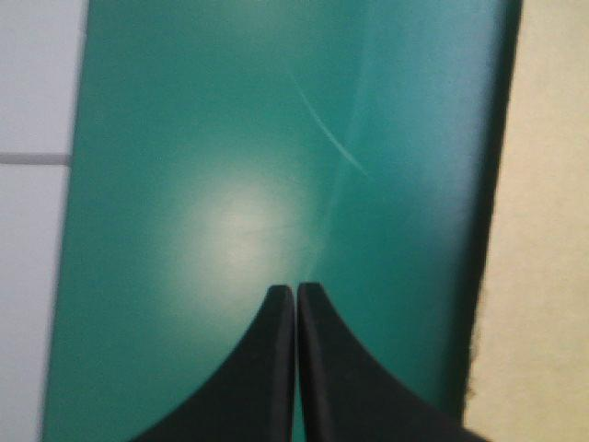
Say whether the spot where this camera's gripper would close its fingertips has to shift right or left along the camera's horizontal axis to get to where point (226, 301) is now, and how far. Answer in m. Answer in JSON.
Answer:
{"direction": "left", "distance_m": 0.042}

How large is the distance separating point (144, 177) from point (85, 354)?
128mm

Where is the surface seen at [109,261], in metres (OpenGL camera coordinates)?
(-0.123, -0.043, -0.309)

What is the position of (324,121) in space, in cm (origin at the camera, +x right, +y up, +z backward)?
(2.0, 4.6, -27.2)

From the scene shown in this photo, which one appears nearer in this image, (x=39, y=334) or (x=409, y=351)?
(x=409, y=351)

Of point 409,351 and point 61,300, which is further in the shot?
point 61,300

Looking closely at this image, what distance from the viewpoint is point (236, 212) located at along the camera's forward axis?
0.936 ft

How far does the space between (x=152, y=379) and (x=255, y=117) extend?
183 millimetres

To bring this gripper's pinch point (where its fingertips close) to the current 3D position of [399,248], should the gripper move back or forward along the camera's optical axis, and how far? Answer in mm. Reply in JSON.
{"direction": "forward", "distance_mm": 138}

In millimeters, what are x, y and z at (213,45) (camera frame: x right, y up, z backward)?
(-50, 98, -294)

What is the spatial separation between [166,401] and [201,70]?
21.5 centimetres

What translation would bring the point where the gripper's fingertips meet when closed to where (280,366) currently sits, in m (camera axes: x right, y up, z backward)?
(-0.003, 0.002, 0.041)

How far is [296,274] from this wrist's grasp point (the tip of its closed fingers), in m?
0.155

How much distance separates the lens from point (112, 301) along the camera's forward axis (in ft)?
1.009

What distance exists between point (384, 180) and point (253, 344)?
0.189 metres

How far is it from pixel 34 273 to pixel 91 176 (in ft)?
0.265

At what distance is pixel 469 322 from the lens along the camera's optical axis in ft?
0.815

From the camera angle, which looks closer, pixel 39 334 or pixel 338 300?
pixel 338 300

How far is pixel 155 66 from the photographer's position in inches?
12.02

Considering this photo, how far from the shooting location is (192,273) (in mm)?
293

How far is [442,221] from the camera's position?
0.252 meters

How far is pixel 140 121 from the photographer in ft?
1.005

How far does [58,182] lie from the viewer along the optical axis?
1.056ft

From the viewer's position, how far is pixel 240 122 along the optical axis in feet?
0.940

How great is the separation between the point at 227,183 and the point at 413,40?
0.138 metres
